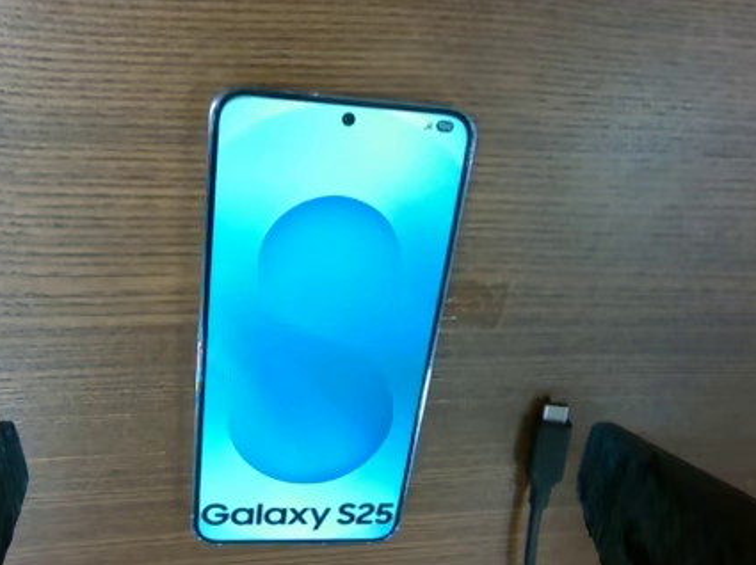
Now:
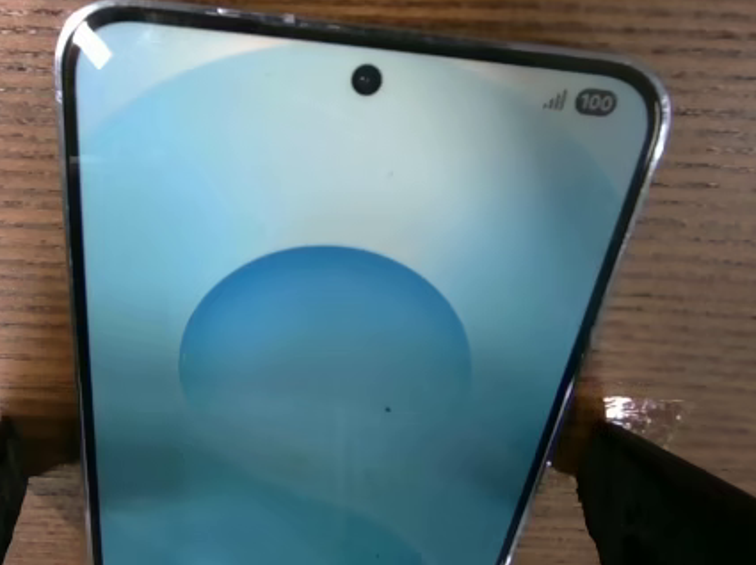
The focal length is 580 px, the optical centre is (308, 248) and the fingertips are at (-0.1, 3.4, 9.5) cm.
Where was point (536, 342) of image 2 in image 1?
[429, 242]
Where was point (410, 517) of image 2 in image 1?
[376, 353]
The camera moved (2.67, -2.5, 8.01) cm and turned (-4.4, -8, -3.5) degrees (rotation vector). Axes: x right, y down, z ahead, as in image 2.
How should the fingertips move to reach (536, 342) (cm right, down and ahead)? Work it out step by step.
Same point in image 1: (429, 242)
Lens distortion: small
Without the rotation = (429, 242) rotated by (4.4, 8, 3.5) degrees = (519, 206)
Shift in y = 206 - 342 = -136 px
Pixels from centre = 206 - 248 = -42 px
Depth = (focal length · move down - pixels from centre · move ahead) / shift = (580 · (-2.5) - (-42) · 8.01) / (-136) = (-1450 - (-336.42)) / (-136) = -1113.58 / (-136) = 8.2 cm
Right of the camera = (x - centre x) · depth / focal length = (536 - 308) · 8.2 / 580 = 3.2 cm
Down from the camera = (y - centre y) · depth / focal length = (342 - 248) · 8.2 / 580 = 1.3 cm
Offset = (right, down, depth) - fingertips = (3.2, 1.3, 8.2) - (-0.1, 3.4, 9.5) = (3.3, -2.1, -1.3) cm
Is that point where the fingertips would close? no
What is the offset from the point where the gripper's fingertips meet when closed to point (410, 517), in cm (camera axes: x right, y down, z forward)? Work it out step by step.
Same point in image 1: (376, 353)
Lens distortion: small
Without the rotation = (376, 353) rotated by (4.4, 8, 3.5) degrees = (453, 316)
Shift in y = 316 - 517 = -201 px
Pixels from centre = 316 - 248 = 68 px
Depth = (focal length · move down - pixels from centre · move ahead) / shift = (580 · (-2.5) - 68 · 8.01) / (-201) = (-1450 - 544.68) / (-201) = -1994.68 / (-201) = 9.9 cm
Right of the camera = (x - centre x) · depth / focal length = (410 - 308) · 9.9 / 580 = 1.7 cm
Down from the camera = (y - centre y) · depth / focal length = (517 - 248) · 9.9 / 580 = 4.6 cm
Offset = (right, down, depth) - fingertips = (1.7, 4.6, 9.9) - (-0.1, 3.4, 9.5) = (1.8, 1.2, 0.4) cm
Is that point where the fingertips would close? maybe
